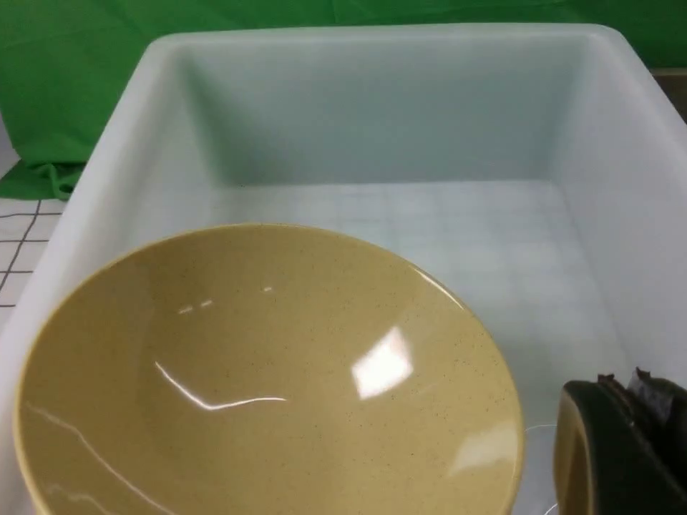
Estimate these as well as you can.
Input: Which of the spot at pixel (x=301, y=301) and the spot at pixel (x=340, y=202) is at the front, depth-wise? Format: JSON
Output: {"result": "spot at pixel (x=301, y=301)"}
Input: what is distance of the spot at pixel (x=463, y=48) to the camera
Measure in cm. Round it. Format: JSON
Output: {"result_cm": 56}
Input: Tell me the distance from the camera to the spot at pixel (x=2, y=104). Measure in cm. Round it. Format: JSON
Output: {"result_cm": 63}
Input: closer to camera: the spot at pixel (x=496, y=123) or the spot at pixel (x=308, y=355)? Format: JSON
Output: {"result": "spot at pixel (x=308, y=355)"}
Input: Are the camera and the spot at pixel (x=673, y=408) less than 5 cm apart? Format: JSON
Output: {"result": false}
